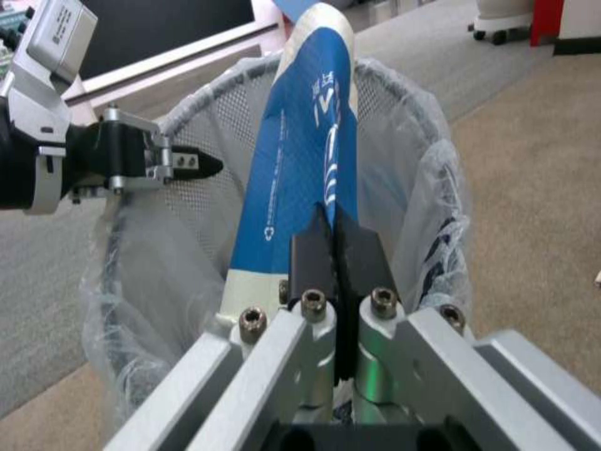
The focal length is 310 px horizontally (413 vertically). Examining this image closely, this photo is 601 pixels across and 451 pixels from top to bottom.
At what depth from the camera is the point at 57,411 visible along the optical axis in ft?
1.80

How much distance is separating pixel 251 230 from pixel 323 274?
71 millimetres

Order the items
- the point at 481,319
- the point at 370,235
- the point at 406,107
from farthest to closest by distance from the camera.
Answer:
the point at 481,319 > the point at 406,107 > the point at 370,235

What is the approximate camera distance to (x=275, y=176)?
0.515 ft

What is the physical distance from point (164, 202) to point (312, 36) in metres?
0.16

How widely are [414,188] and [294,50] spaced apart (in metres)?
0.11

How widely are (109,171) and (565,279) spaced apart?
26.83 inches

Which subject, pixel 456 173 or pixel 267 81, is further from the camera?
pixel 267 81

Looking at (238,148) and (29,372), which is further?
(29,372)

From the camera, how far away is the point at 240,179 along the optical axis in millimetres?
287

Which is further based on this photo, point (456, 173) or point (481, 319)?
point (481, 319)

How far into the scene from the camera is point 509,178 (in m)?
0.78

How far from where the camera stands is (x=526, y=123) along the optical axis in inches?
38.72

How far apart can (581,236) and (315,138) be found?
27.52 inches

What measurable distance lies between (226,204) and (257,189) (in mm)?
132

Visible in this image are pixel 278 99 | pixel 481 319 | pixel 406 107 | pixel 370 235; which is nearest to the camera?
pixel 370 235

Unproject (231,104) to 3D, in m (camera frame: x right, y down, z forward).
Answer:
(-0.064, -0.083, 0.272)

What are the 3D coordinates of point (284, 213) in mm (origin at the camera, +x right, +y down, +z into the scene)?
(-9, -5, 149)

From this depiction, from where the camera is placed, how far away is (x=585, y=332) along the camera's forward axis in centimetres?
45.5

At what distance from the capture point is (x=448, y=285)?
0.17 metres

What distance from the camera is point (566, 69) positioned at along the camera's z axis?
1235mm

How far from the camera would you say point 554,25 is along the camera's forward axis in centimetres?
150.5

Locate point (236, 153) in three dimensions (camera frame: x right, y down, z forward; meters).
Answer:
(-0.061, -0.051, 0.281)
